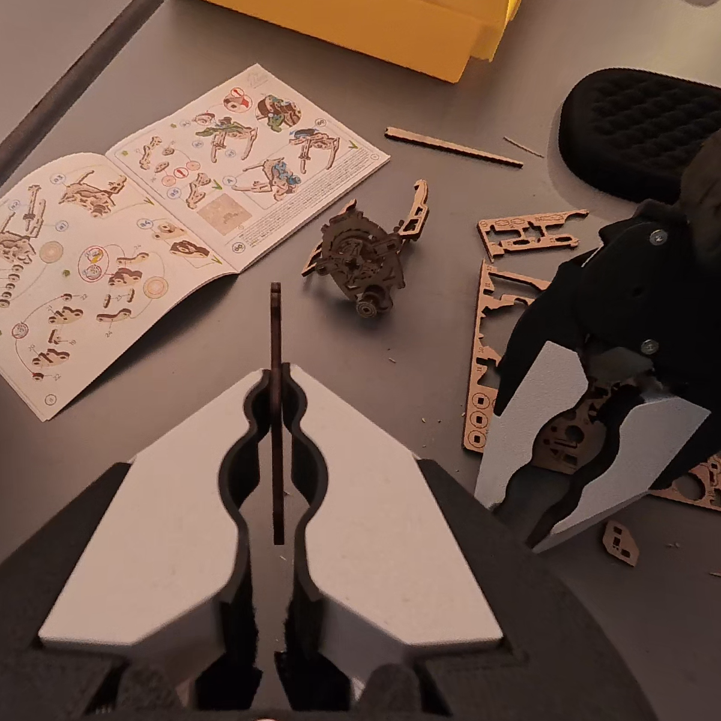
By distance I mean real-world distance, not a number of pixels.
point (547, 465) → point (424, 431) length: 2.7 inches
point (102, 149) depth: 13.5 inches
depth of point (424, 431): 11.3 inches
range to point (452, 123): 16.5 inches
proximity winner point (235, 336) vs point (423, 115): point (235, 336)
